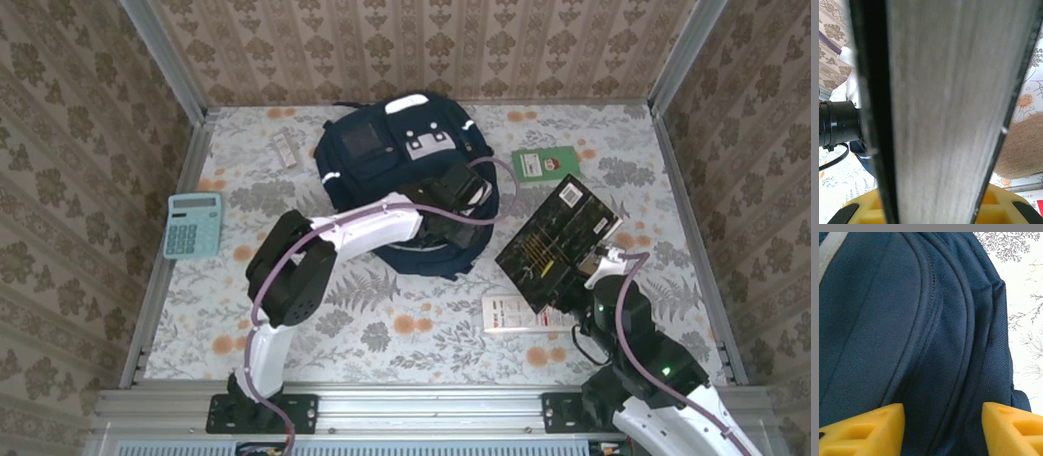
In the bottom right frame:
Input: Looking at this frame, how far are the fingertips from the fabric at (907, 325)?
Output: About 48 millimetres.
